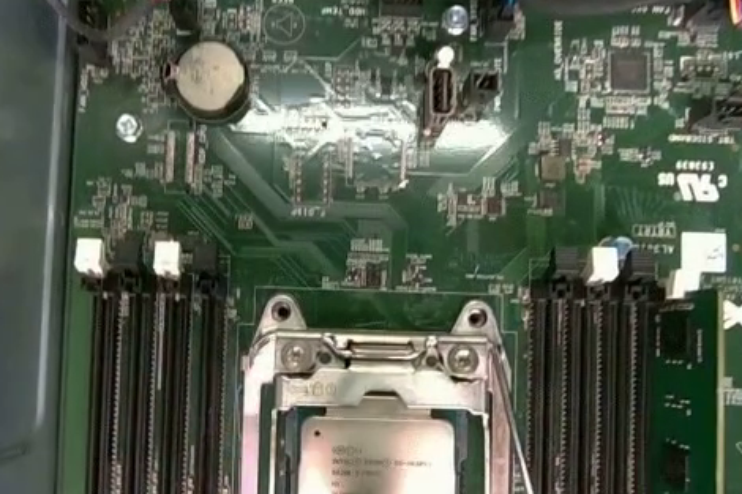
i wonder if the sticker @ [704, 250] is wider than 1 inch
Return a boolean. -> false
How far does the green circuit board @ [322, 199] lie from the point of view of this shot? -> Maybe 7.1 inches.
